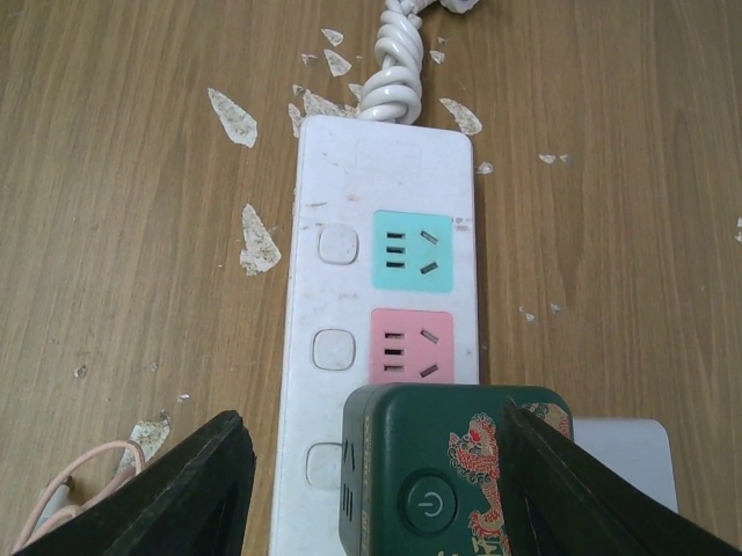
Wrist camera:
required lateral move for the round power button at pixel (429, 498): right
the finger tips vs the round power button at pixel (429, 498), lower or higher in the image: higher
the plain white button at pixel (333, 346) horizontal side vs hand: left
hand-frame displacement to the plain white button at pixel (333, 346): 1.5 centimetres left, 2.7 centimetres down, 7.2 centimetres forward
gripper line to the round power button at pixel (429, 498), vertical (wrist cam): 2.3 centimetres down
